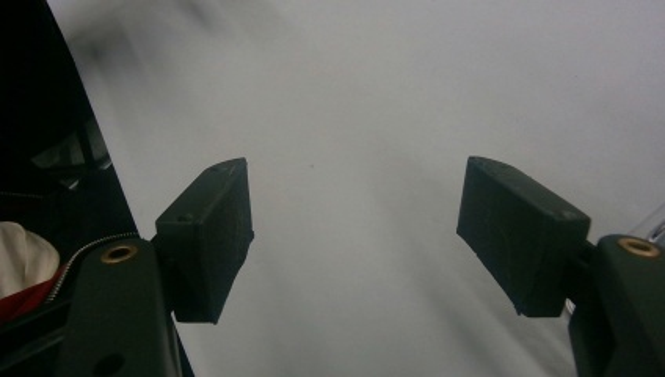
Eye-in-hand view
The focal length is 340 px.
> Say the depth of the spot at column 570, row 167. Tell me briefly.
Approximately 15.3 cm.
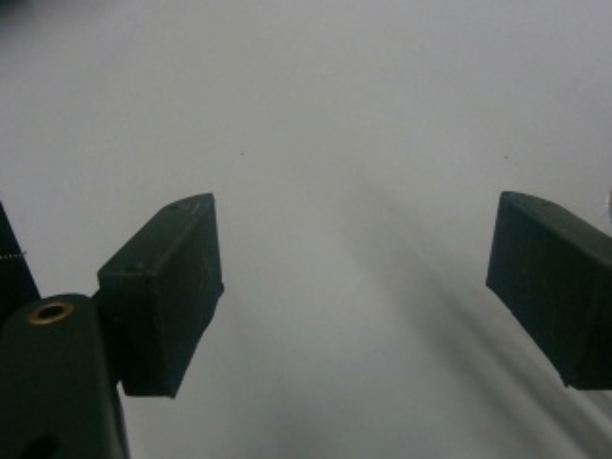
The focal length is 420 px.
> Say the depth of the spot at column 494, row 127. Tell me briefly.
Approximately 16.0 cm.
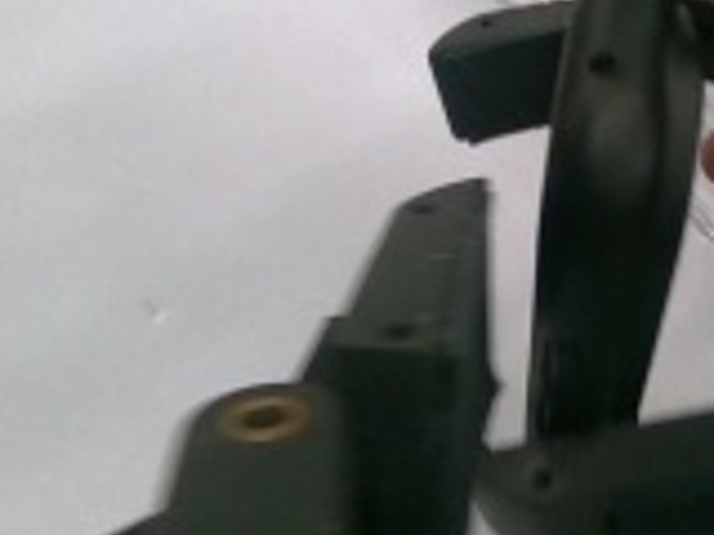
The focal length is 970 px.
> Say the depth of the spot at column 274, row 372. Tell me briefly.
Approximately 27.2 cm.
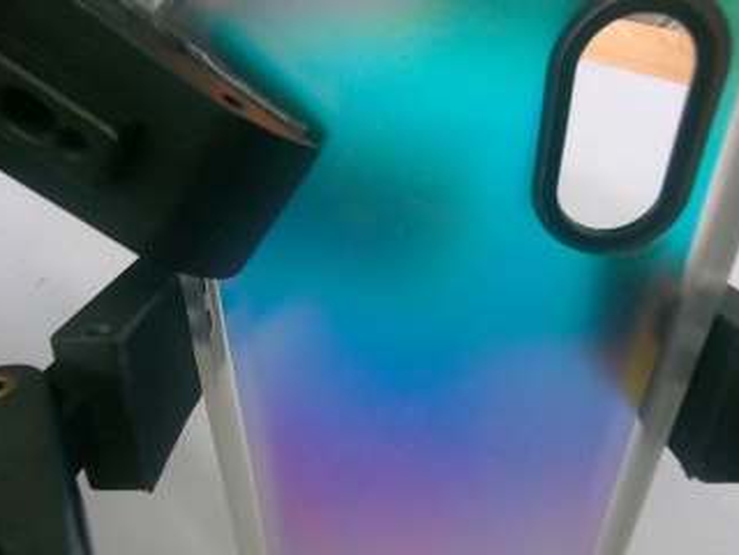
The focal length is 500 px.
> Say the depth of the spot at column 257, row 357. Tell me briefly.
Approximately 8.2 cm.
